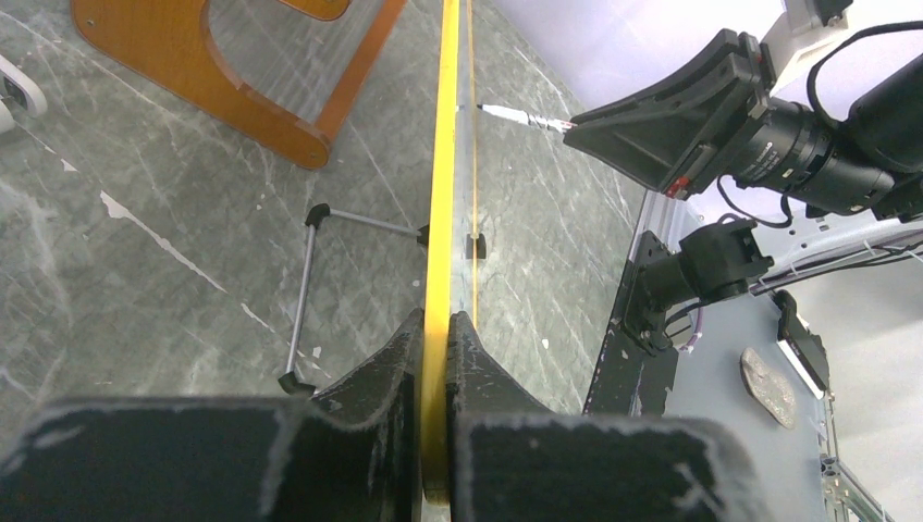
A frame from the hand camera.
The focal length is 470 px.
What forward distance along the gripper's pointing direction separates the fingertips from the marker? Round it.
about 9 inches

In the left-right direction, how far is the marker from the fingers? Round it.
right: 3 inches

